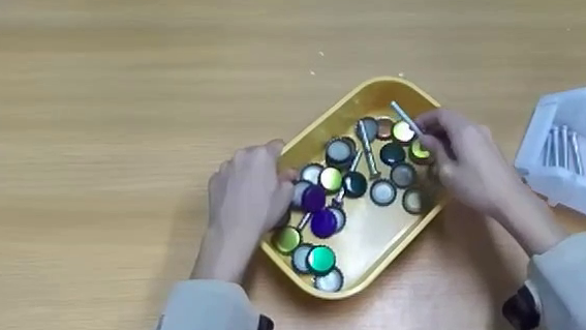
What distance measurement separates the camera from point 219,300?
477mm

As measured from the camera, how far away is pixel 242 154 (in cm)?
55.8

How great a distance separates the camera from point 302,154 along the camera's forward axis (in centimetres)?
62.5

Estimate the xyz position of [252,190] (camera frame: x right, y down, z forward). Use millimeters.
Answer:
(-37, 24, 533)

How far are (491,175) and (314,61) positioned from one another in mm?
320

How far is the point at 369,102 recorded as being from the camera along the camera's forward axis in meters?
0.650

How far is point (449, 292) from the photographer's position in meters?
0.571

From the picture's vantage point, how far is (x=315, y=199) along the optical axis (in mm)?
604

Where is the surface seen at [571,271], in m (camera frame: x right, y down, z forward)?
(0.217, 0.084, 0.410)

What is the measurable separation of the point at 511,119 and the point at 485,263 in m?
0.197

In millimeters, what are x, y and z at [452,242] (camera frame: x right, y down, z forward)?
(176, 85, 594)

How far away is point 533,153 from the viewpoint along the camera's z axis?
58.8 centimetres

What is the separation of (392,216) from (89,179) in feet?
1.120

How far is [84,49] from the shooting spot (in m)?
0.728

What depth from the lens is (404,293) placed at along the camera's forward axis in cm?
57.4
